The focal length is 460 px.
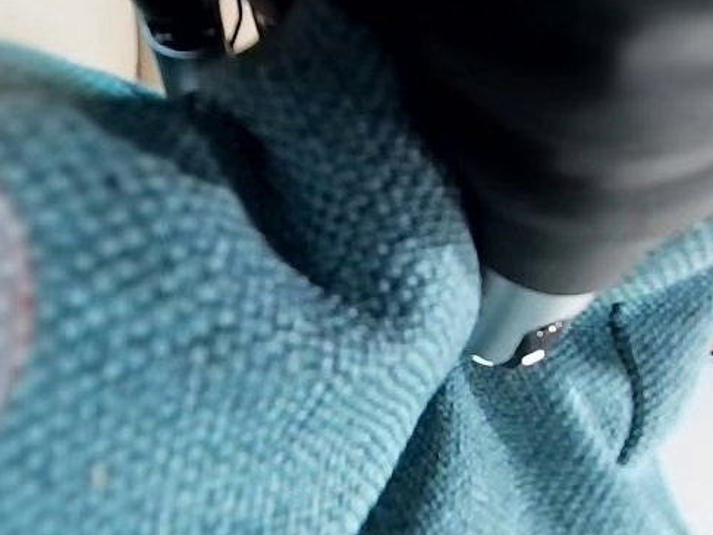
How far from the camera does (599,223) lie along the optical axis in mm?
62

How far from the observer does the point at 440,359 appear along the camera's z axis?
0.225 feet

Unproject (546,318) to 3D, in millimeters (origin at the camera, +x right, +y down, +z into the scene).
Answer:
(33, 9, 79)

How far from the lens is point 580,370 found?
0.095 m

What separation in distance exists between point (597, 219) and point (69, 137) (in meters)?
0.063

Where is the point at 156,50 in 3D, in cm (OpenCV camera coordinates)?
(-4.3, -4.6, 10.2)

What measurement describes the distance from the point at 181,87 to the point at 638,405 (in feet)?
0.396

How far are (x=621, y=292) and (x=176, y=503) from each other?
8.8cm

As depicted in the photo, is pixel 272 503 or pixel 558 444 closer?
pixel 272 503

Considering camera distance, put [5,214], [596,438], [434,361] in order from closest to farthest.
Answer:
[5,214] < [434,361] < [596,438]

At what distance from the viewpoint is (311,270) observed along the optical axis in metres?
0.064

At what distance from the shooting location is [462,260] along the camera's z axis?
6.6 cm

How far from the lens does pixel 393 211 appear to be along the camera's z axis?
0.062m

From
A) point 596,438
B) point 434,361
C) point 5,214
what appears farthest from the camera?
point 596,438

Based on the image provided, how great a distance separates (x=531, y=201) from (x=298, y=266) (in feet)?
0.107

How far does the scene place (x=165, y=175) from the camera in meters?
0.052

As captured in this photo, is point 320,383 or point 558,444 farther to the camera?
point 558,444

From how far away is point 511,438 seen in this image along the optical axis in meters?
0.092

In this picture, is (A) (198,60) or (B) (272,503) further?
(A) (198,60)

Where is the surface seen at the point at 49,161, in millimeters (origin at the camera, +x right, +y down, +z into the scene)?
(-31, -11, 48)

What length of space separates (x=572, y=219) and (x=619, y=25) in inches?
0.94

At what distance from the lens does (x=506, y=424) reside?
0.093 m
